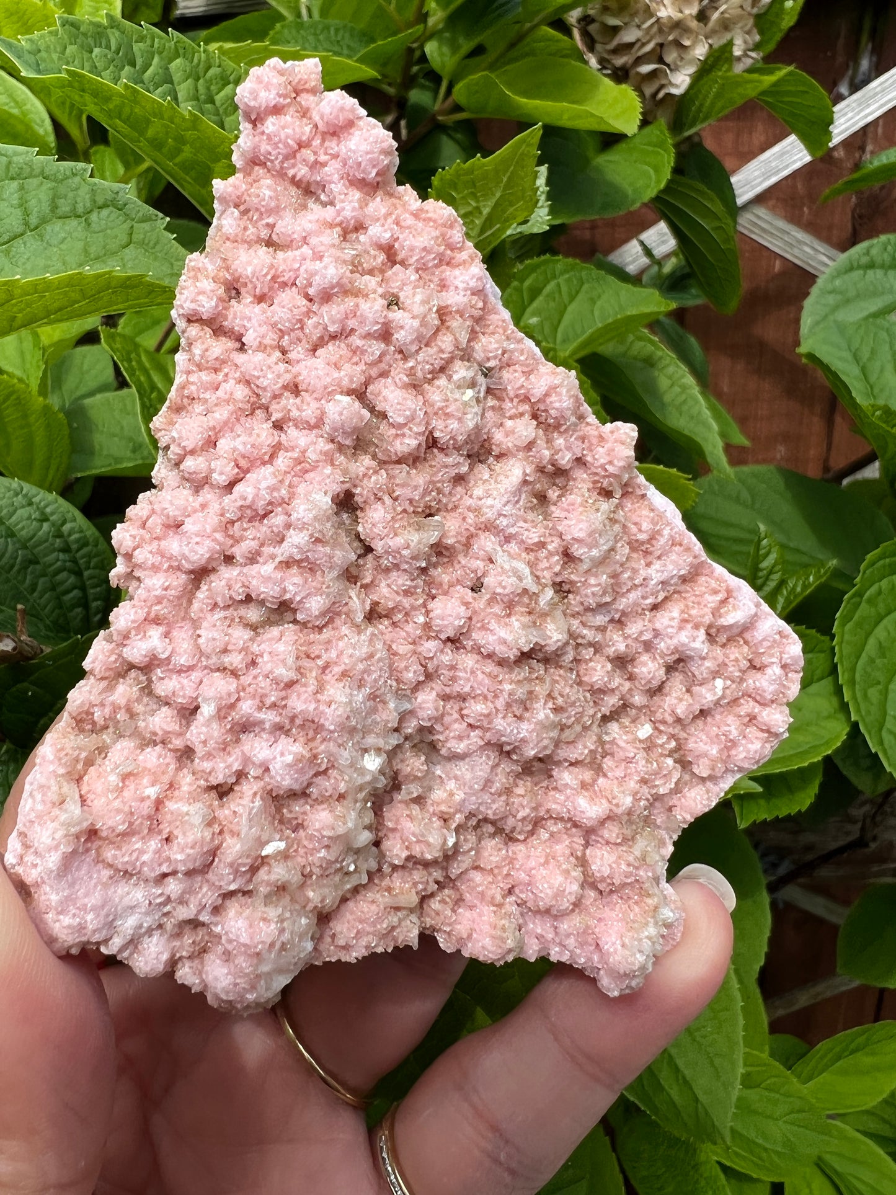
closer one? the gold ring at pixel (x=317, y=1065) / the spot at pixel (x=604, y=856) spot at pixel (x=604, y=856)
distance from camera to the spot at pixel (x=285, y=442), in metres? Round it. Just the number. 0.12
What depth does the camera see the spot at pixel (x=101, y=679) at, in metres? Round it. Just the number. 0.13
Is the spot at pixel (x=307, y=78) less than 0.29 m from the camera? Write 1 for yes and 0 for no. 1
